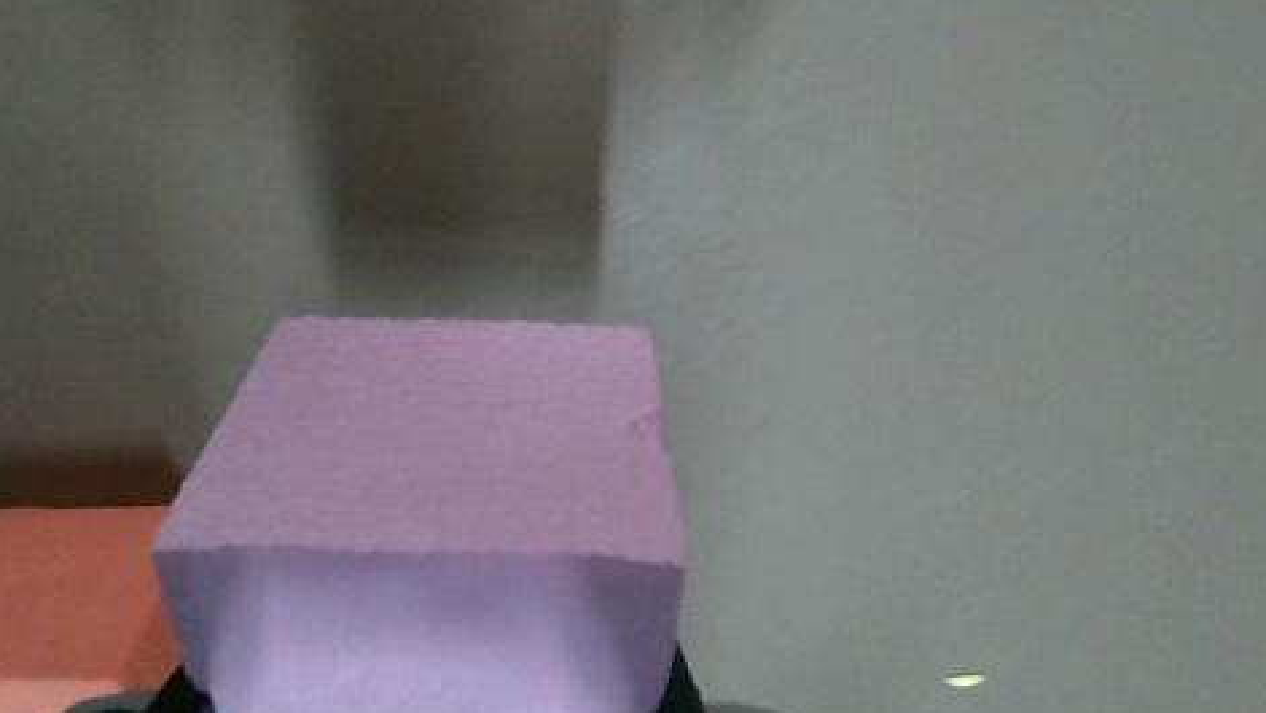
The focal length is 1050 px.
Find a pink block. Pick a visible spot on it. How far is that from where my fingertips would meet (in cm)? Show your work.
Where the fingertips would meet: at (448, 680), depth ≈ 16.4 cm
Pink block: at (426, 536), depth ≈ 11.3 cm
Forward = object depth - fingertip depth = 11.3 - 16.4 = -5.1 cm
Right of the fingertips ≈ 0.1 cm
Down from the fingertips ≈ -3.5 cm
Distance = √(forward² + right² + down²) = √((-5.1)² + 0.1² + (-3.5)²) = 6.2 cm
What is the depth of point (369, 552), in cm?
11.1
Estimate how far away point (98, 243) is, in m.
0.243
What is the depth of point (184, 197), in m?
0.236
